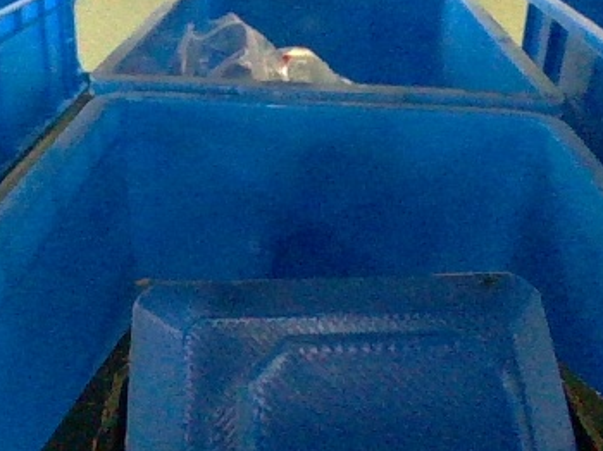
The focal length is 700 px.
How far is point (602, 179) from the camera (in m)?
0.383
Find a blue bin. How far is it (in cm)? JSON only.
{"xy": [438, 30], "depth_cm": 89.1}
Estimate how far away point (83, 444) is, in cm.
6.8
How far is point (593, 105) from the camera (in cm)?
66.3
